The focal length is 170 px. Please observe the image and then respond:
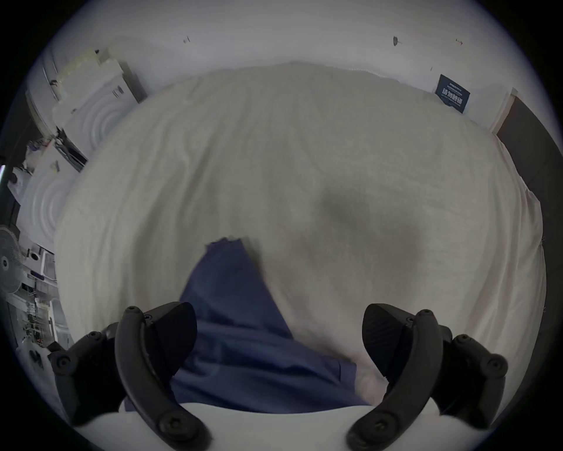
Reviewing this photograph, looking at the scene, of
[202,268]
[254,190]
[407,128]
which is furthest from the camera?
[407,128]

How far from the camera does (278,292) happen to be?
0.409ft

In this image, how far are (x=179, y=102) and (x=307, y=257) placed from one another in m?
0.567

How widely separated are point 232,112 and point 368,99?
0.916 feet

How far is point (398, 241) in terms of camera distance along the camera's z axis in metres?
0.129

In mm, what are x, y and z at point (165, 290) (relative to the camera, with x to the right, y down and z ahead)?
(-118, 66, 134)

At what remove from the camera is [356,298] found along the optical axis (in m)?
0.115

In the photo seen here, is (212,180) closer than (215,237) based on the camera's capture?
No

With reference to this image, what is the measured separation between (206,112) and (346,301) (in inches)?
15.50

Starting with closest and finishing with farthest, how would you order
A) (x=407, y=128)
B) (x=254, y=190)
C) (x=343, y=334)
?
1. (x=343, y=334)
2. (x=254, y=190)
3. (x=407, y=128)

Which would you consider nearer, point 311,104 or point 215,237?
point 215,237

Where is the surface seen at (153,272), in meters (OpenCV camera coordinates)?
(-0.141, 0.051, 0.143)

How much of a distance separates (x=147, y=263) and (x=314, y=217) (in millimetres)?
191

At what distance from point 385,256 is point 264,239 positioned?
10.7 cm

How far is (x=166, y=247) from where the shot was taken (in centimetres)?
15.3

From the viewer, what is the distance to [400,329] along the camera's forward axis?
2.05 inches

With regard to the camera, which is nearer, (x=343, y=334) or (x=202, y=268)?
(x=343, y=334)

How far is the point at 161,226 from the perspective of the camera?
165mm

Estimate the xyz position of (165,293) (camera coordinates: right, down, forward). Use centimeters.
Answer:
(-11.8, 6.9, 13.3)

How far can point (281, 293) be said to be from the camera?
124 millimetres

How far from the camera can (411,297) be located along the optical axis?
4.19 inches

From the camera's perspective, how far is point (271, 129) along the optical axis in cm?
20.9

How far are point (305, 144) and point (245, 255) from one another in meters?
0.147
